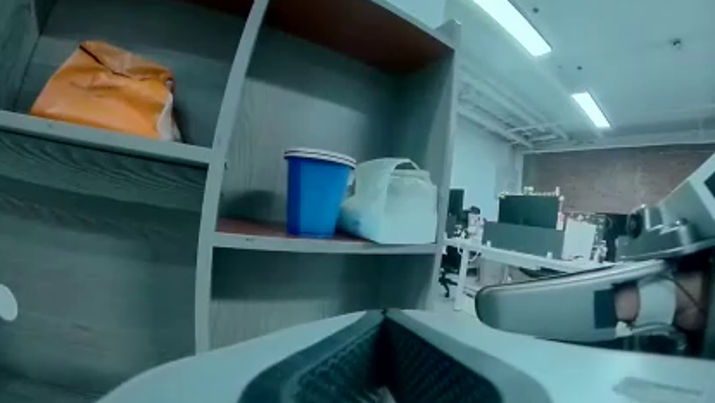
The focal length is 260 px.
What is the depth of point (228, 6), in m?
0.28
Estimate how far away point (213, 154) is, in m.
0.19
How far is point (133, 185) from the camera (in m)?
0.25
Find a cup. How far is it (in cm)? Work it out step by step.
Position in the image: (320, 192)
Endpoints: (287, 192), (346, 192)
Span in the image = 346 - 287 = 59 px
True span ≈ 6.0 cm
Depth = focal length · true span / span in the image = 260 · 6.0 / 59 = 26.4 cm
